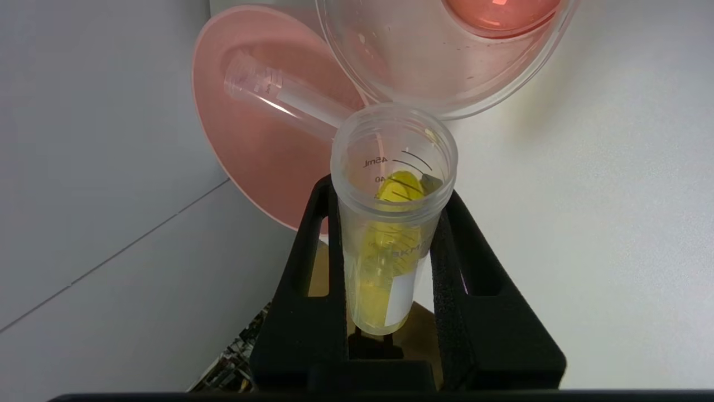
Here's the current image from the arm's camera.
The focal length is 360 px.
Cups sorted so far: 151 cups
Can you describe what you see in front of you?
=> My black gripper is holding a clear plastic cup with printed markings and something yellow inside. Beyond it are a pink bowl with a clear tube in it and a clear round container with something reddish-pink inside, on a pale surface.
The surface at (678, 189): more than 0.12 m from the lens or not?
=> Yep.
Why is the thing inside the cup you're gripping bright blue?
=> The thing inside the cup is actually yellow, not blue.
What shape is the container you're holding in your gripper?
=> It is a roughly cylindrical cup that narrows a little towards its base.
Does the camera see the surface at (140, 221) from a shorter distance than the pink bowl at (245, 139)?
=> Nope.
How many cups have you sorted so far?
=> 151 cups
